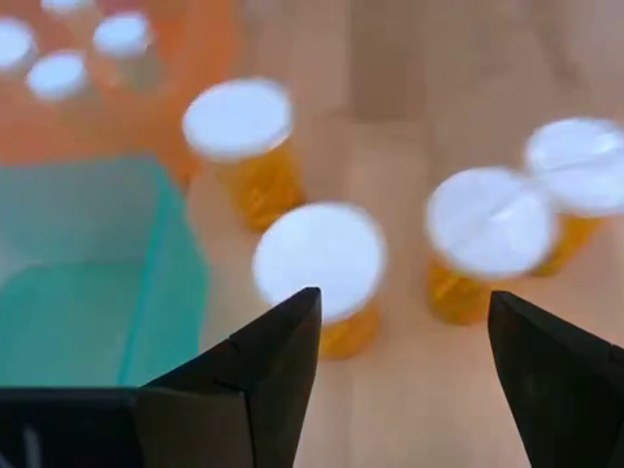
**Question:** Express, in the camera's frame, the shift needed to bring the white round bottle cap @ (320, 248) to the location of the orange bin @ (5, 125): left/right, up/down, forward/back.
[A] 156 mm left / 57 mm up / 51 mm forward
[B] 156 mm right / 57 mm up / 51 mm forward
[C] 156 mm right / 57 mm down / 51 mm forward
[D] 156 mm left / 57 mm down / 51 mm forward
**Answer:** A

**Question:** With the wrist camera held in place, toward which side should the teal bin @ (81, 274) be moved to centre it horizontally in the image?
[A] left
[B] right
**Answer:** B

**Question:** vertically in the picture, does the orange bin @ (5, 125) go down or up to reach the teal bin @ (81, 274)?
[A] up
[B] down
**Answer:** B

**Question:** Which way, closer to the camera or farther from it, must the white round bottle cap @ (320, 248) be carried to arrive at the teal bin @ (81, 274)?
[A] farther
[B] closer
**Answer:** A

